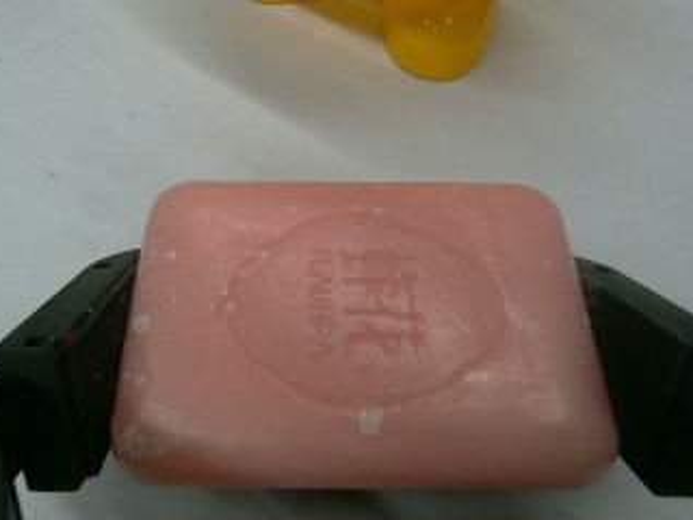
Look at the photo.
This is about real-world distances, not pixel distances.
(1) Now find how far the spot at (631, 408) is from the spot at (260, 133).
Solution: 10.4 cm
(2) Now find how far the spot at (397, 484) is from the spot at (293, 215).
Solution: 4.5 cm
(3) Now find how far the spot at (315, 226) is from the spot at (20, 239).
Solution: 8.3 cm
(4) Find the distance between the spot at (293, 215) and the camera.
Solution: 8.1 cm
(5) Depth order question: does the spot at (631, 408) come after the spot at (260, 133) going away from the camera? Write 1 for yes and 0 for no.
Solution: 0
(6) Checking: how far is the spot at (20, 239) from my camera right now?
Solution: 11.1 cm
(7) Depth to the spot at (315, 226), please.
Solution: 8.0 cm
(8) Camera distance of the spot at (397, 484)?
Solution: 6.7 cm
